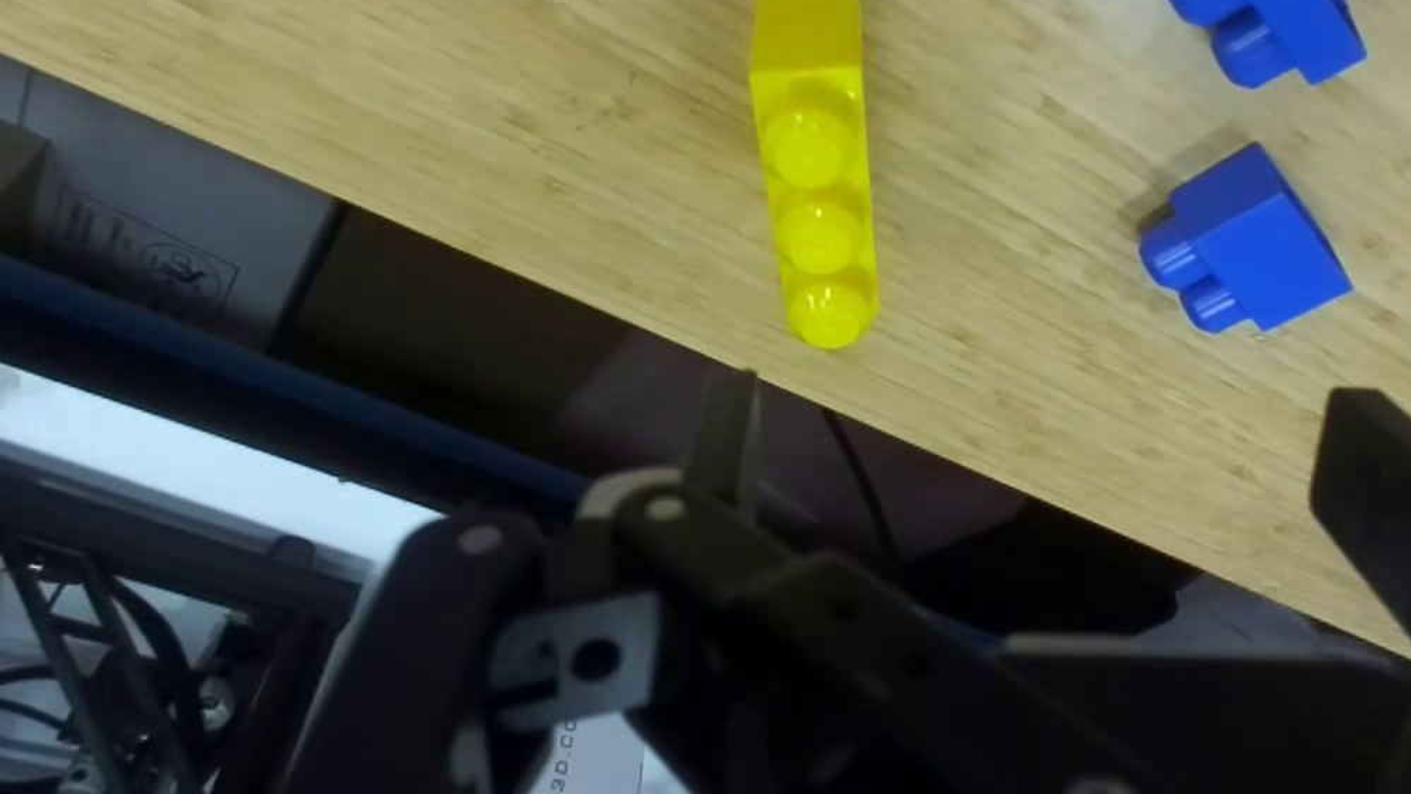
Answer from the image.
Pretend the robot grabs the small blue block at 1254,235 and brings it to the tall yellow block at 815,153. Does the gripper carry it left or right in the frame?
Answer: left
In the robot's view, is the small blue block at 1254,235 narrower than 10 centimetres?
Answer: yes
